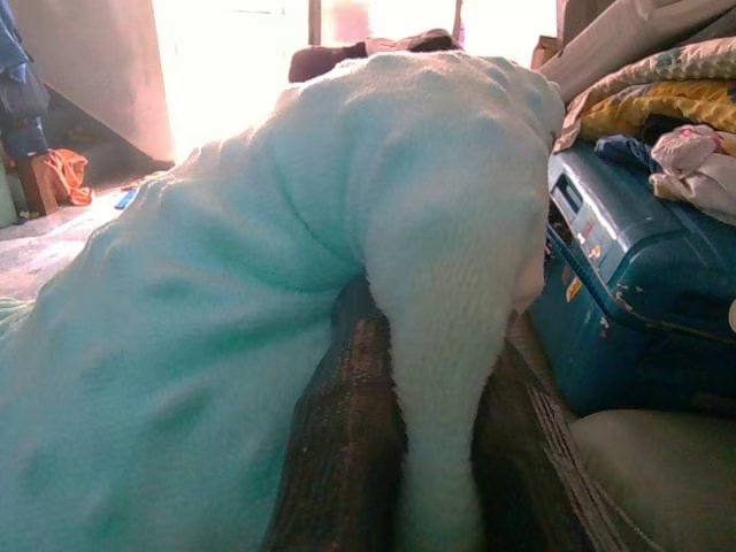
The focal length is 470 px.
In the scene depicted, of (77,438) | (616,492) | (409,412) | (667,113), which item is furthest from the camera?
(667,113)

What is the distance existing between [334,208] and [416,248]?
0.034m

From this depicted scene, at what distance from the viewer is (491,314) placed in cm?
6.1

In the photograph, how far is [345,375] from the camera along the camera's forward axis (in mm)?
62

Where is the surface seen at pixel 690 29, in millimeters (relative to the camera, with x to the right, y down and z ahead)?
(777, -586, 1137)

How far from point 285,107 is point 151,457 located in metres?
0.081

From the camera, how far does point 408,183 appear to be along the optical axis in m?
0.074

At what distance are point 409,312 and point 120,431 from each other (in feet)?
0.192

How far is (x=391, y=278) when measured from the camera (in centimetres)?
6.9

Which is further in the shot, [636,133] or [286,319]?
[636,133]

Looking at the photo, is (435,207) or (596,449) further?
(596,449)

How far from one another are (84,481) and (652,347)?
0.640 m

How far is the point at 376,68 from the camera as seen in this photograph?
106 mm

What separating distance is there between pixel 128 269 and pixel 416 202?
0.072 meters

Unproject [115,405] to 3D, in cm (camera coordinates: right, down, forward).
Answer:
(-4.8, 2.5, 8.5)

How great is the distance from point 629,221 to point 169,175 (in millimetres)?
643

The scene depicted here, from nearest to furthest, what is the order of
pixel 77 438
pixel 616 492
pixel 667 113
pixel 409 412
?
pixel 409 412 < pixel 77 438 < pixel 616 492 < pixel 667 113

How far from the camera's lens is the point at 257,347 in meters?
0.096

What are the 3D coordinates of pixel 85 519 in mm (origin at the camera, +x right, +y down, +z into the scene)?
(-49, 43, 79)

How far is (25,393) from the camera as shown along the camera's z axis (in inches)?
3.71

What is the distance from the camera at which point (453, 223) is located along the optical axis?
2.55 inches

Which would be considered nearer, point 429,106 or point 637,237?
point 429,106

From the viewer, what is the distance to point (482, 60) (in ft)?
0.378
